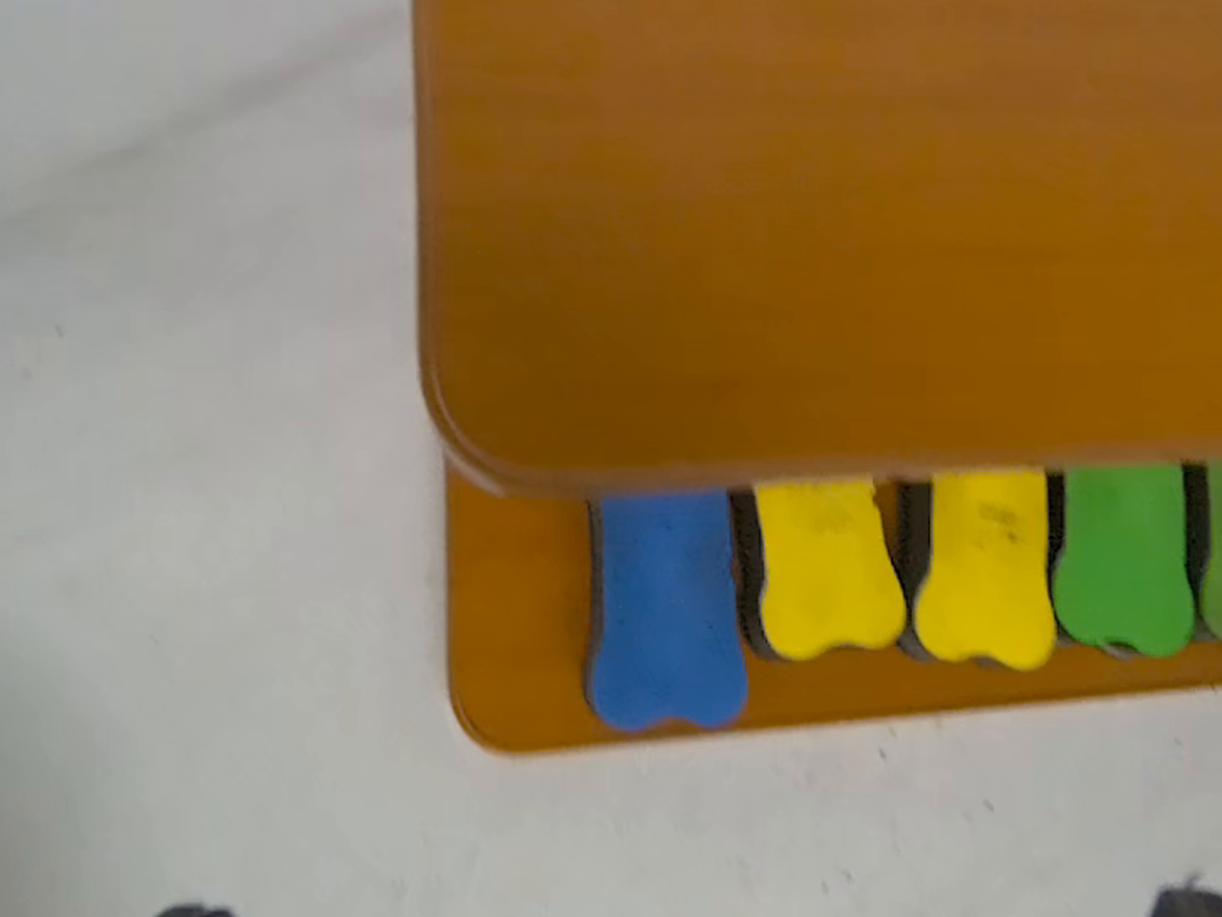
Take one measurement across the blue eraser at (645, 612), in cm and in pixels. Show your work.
Real size ≈ 3.3 cm
Opposite edges: (594, 615), (735, 609)
Size in pixels = √((735 - 594)² + (615 - 609)²) = 141 px
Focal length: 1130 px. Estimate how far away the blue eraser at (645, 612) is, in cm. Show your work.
Depth = focal length × real size / size in pixels = 1130 × 3.3 / 141 = 26.4 cm
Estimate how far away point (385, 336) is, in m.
0.306
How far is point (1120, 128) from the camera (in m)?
0.193
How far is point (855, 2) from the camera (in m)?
0.191
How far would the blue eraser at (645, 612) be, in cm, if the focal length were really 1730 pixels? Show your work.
Depth = focal length × real size / size in pixels = 1730 × 3.3 / 141 = 40.5 cm
